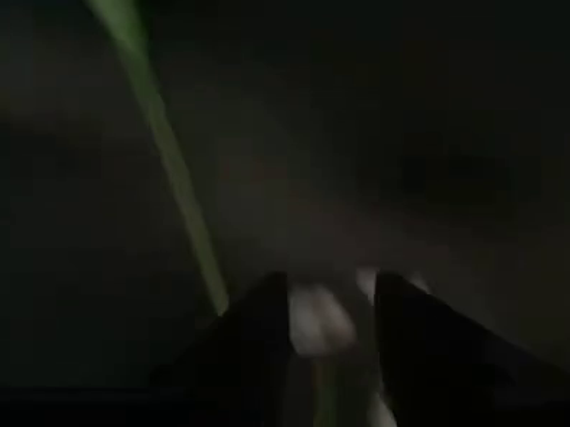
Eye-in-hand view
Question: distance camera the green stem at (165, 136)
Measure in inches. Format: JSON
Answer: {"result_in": 10.5}

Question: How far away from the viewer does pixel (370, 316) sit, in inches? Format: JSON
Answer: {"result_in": 9.7}

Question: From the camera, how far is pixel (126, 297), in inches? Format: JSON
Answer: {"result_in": 11.5}

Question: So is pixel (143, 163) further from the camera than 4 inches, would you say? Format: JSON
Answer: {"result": true}

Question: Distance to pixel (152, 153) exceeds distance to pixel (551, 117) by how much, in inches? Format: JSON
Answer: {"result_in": 2.5}

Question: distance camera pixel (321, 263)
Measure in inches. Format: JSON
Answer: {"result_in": 9.9}

